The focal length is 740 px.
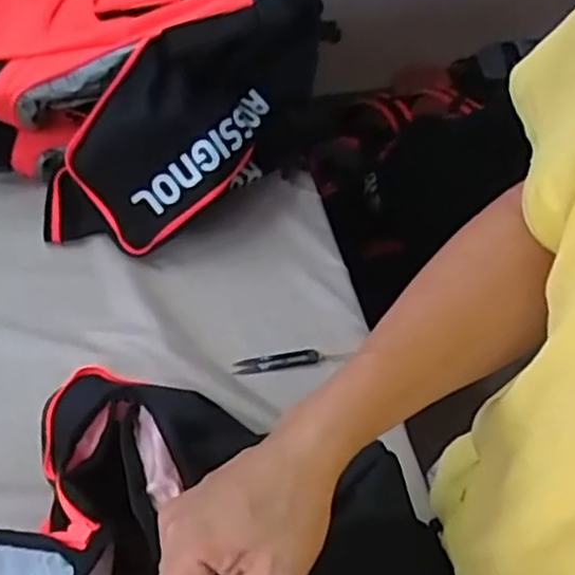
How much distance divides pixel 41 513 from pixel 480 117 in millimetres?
1278

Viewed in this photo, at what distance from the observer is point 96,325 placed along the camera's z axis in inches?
35.37

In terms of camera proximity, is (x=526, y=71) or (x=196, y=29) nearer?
(x=526, y=71)

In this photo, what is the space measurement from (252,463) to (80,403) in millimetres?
447

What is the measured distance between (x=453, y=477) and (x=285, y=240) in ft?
1.537

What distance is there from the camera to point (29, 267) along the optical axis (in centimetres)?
98.0

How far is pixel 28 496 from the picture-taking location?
0.729 metres

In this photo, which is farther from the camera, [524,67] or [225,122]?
[225,122]

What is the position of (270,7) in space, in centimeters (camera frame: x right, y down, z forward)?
(-2.2, -35.5, 97.4)

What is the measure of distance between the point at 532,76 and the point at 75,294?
25.36 inches

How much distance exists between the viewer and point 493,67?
2.401 metres

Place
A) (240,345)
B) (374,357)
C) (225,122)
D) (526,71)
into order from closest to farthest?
(374,357)
(526,71)
(240,345)
(225,122)

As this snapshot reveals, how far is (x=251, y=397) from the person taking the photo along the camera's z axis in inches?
32.25

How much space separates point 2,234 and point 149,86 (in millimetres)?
287

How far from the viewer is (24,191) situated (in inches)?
42.43

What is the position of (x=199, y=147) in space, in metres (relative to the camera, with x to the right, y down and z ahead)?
(-0.112, -0.176, 0.957)

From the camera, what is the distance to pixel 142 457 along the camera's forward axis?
0.458 meters

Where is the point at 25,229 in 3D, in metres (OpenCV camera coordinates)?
(-0.358, -0.077, 1.027)

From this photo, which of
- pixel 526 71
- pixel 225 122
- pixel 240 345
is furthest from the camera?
pixel 225 122

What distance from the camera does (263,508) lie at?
1.168 ft

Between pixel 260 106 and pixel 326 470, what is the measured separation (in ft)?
2.450

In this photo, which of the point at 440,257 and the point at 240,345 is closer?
the point at 440,257

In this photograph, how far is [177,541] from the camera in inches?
13.65
